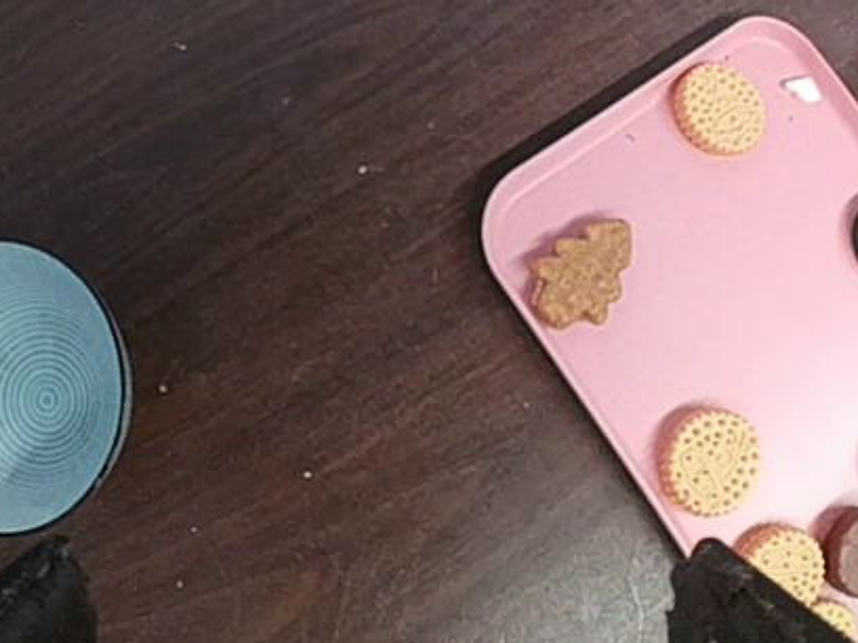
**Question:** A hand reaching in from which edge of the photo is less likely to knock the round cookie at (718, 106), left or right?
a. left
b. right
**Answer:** a. left

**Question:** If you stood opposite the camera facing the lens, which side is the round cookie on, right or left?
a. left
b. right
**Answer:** a. left

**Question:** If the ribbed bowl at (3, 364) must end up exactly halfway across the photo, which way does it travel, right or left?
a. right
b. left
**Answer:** a. right

